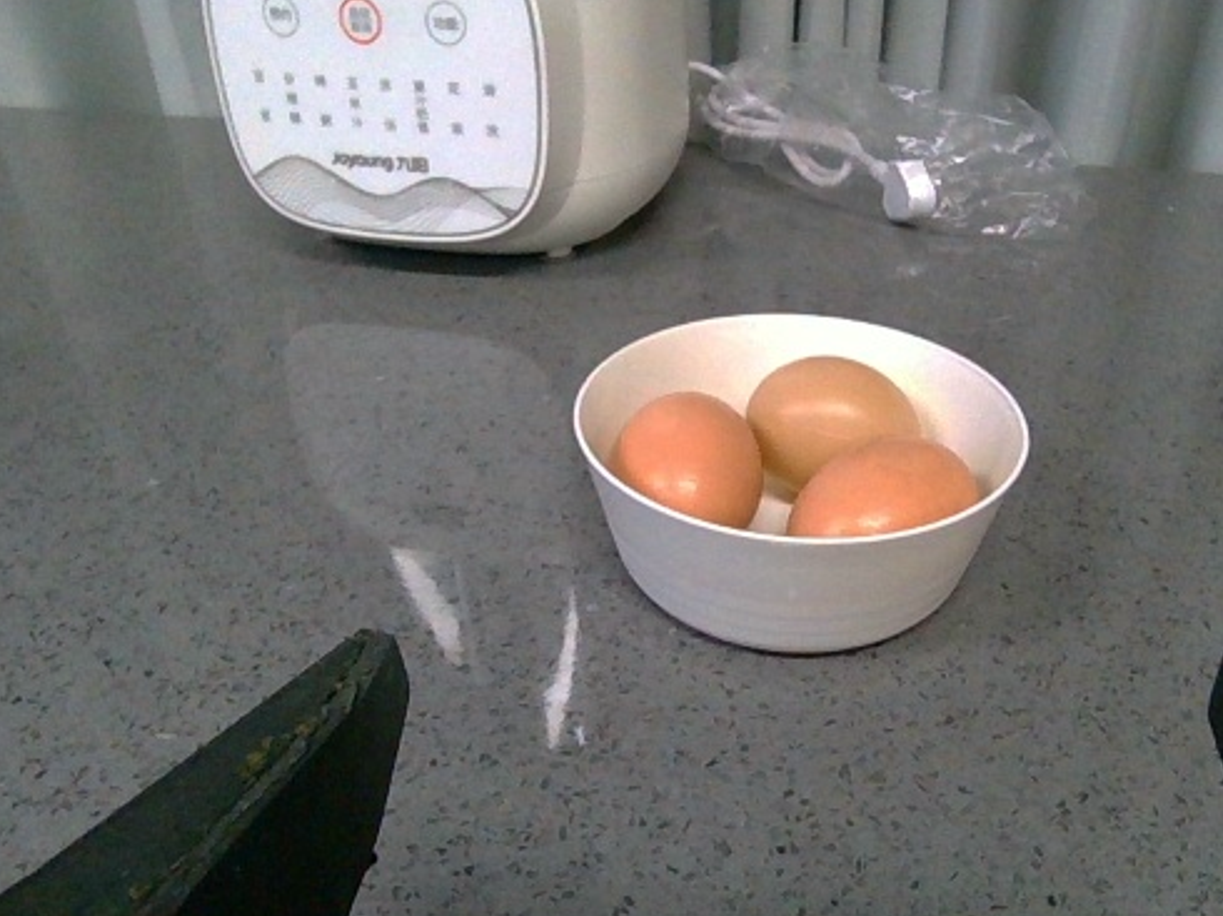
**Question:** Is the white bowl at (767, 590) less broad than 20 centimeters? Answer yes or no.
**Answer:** yes

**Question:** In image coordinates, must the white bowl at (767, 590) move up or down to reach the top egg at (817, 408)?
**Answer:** up

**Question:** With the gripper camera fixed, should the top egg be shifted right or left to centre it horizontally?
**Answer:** left

